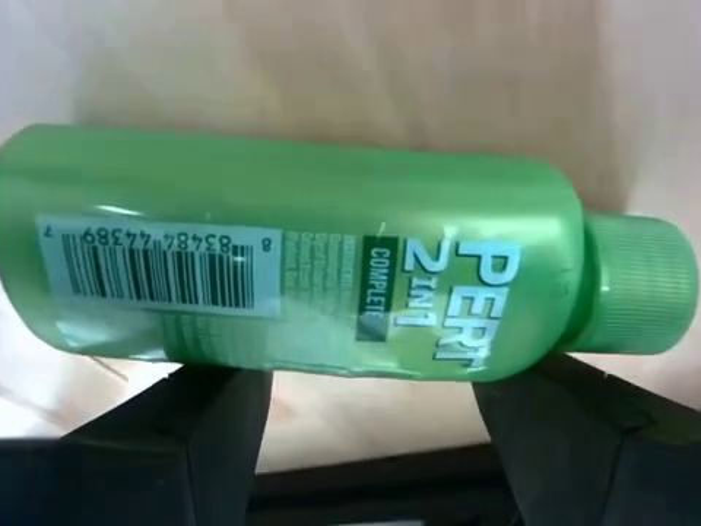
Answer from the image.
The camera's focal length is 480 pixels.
What side-to-side motion aligns the claw with the small dark label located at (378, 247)? -> Something like 5 mm to the left.
Tell me how far the end effector's fingertips are from the green tube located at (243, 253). -> My estimate: 57 mm.
Is moving up or moving down in the wrist cam view what aims the gripper at the small dark label? -> Up, in its own frame.
